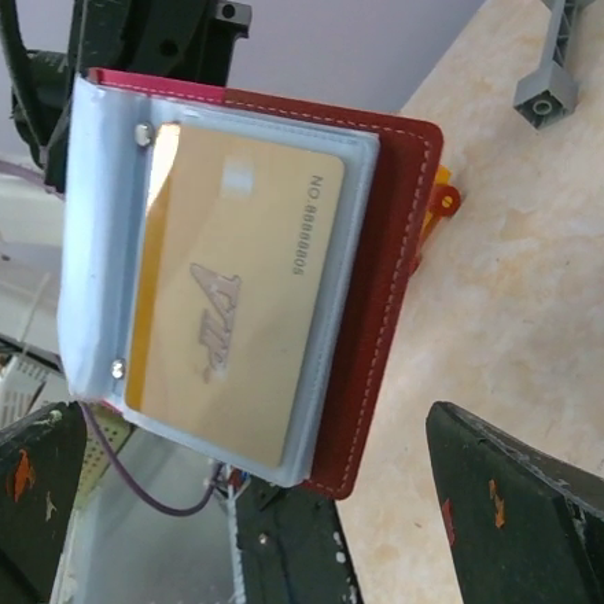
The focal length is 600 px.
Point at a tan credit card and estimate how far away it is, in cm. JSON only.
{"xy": [243, 192], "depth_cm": 14.4}
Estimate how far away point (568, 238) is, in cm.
39.2
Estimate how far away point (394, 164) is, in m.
0.136
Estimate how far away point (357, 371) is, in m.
0.151
